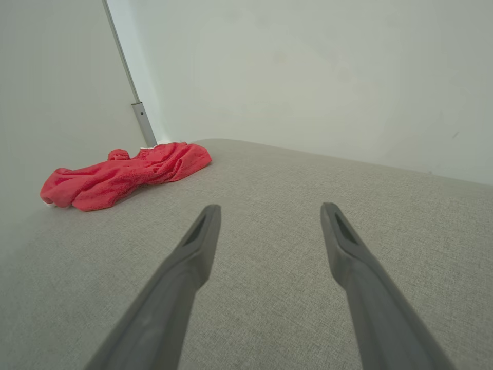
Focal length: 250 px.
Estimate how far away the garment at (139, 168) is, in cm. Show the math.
Actual size ≈ 24.4 cm
Opposite edges: (44, 201), (203, 147)
Apparent size = √((203 - 44)² + (201 - 147)²) = 168 px
Depth = focal length × actual size / apparent size = 250 × 24.4 / 168 = 36.3 cm
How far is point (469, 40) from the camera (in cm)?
39.5
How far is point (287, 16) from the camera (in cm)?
57.1
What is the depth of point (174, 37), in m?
0.835
